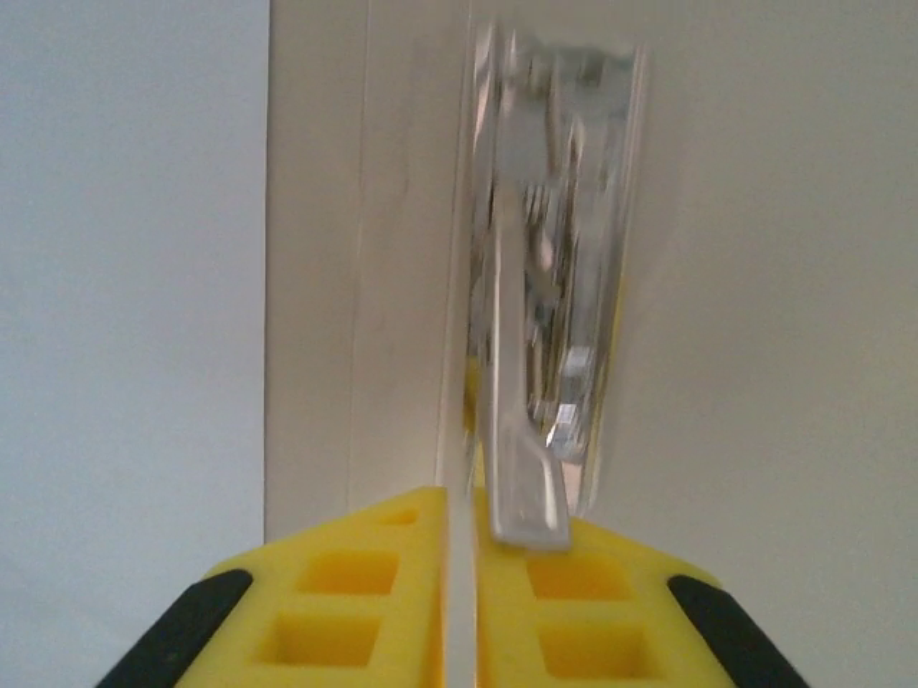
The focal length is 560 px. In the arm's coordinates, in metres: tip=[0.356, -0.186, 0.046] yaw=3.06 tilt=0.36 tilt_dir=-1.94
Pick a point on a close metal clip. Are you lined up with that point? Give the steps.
Close metal clip: pixel (552, 287)
Where the gripper would land: (448, 450)
Offset right in the image ≈ 0.021 m
Offset up in the image ≈ 0.036 m
Image right, in the arm's axes = (cos(yaw), sin(yaw)) = (cos(3.06), sin(3.06)) = (-0.997, 0.082)
Image up, in the arm's axes = (-sin(yaw), cos(yaw)) = (-0.082, -0.997)
Move = offset right × image right + offset up × image up = 0.021 × (-0.997, 0.082) + 0.036 × (-0.082, -0.997) = (-0.024, -0.034) m
Target = tip + move = (0.356, -0.186) + (-0.024, -0.034) = (0.332, -0.220) m
Distance to move = √((-0.024)² + (-0.034)²) = 0.042 m
Lined up (within 0.02 m)? 0.042 ≥ 0.02, so no
